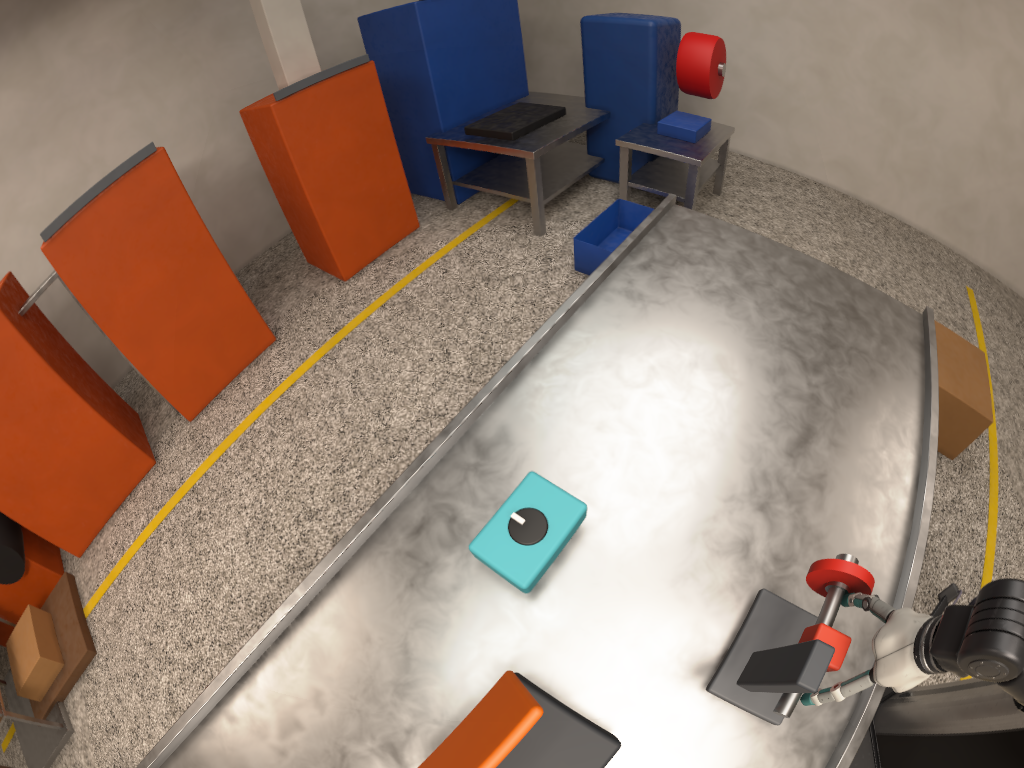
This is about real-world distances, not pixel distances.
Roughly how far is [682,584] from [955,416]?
1.848m

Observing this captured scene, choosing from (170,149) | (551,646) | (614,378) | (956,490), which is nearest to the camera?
(551,646)

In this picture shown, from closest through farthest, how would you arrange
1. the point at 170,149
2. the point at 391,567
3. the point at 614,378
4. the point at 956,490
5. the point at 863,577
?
the point at 863,577, the point at 391,567, the point at 614,378, the point at 956,490, the point at 170,149

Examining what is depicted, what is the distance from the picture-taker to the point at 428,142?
255.9 centimetres

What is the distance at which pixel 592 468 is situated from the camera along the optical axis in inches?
28.75

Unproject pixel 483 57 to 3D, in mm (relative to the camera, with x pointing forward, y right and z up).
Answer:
(2431, -201, 2303)

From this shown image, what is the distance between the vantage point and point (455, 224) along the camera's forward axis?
2.851m

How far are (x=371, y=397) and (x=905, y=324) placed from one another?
6.932 ft

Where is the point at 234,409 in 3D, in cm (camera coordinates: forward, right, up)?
(205.5, -154.4, -14.2)

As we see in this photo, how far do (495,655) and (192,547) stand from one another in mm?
1844

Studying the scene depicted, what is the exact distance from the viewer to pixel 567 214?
9.084 ft

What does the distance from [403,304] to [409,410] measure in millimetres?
754

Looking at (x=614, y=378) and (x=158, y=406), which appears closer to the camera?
(x=614, y=378)

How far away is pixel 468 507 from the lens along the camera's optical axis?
713mm

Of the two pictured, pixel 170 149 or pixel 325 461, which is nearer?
pixel 325 461

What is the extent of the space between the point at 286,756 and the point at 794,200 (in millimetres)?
4072

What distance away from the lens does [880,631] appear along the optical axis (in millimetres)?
276

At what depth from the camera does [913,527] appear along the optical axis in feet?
1.737

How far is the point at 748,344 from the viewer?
0.854 metres

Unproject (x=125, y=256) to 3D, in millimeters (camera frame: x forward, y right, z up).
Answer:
(1377, -1806, 596)

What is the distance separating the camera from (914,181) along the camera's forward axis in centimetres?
222.1

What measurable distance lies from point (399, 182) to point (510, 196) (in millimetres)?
739

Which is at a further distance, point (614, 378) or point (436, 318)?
point (436, 318)
